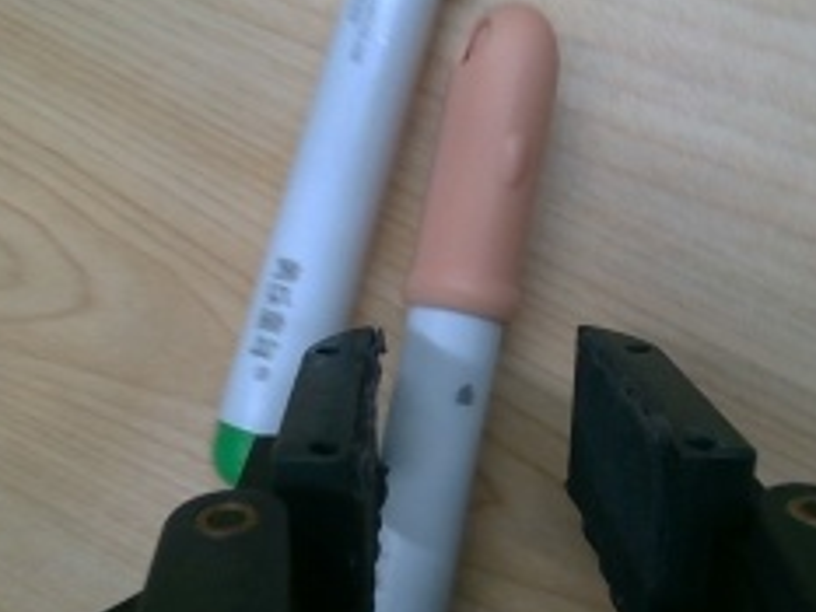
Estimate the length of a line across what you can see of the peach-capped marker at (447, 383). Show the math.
Actual size ≈ 1.3 cm
Edge pixels: (397, 374), (486, 391)
Size in pixels = √((486 - 397)² + (391 - 374)²) = 91 px
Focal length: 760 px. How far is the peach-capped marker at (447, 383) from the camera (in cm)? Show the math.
Depth = focal length · actual size / size in pixels = 760 · 1.3 / 91 = 10.9 cm
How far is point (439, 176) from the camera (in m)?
0.110
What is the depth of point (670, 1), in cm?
12.2
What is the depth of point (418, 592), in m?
0.107
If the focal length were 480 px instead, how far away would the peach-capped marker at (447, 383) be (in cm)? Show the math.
Depth = focal length · actual size / size in pixels = 480 · 1.3 / 91 = 6.9 cm
